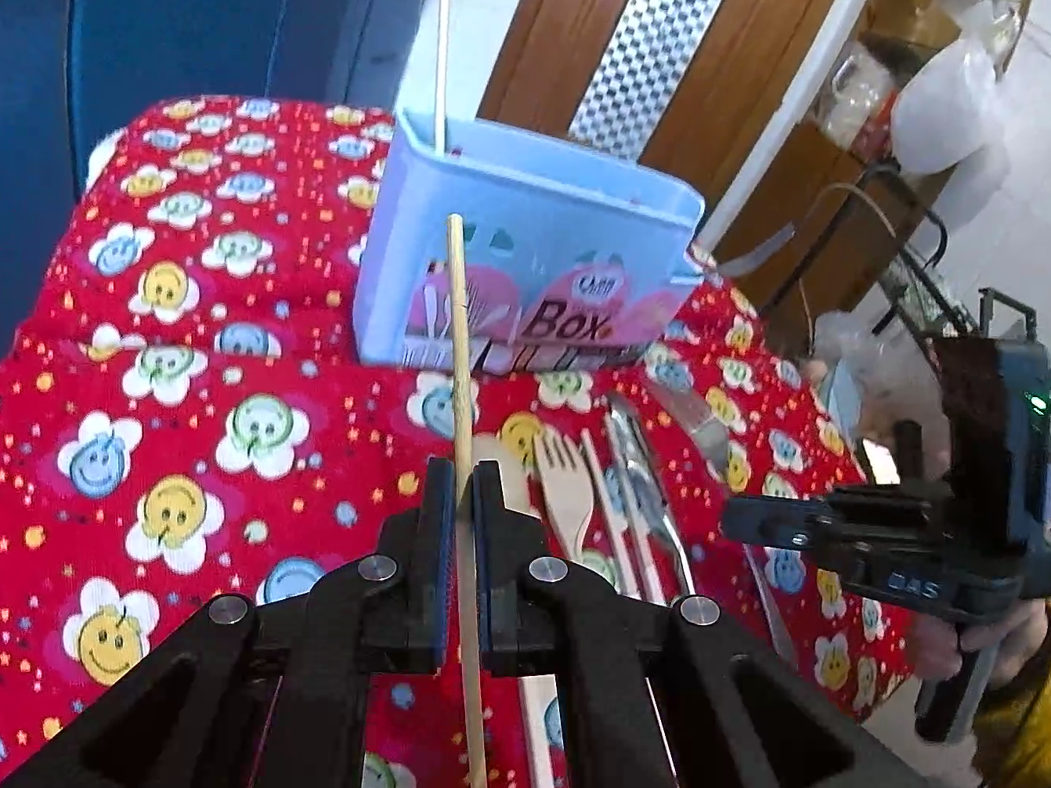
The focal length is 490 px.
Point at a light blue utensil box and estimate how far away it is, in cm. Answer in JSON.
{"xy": [526, 251], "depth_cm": 20.4}
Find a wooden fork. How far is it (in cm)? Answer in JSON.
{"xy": [561, 486], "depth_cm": 21.0}
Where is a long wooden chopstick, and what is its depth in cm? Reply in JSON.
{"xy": [460, 321], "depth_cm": 14.1}
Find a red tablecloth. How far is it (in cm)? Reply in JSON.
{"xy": [181, 423], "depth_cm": 17.6}
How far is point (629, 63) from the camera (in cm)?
126.8
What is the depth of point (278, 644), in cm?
6.3
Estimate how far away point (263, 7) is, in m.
0.655
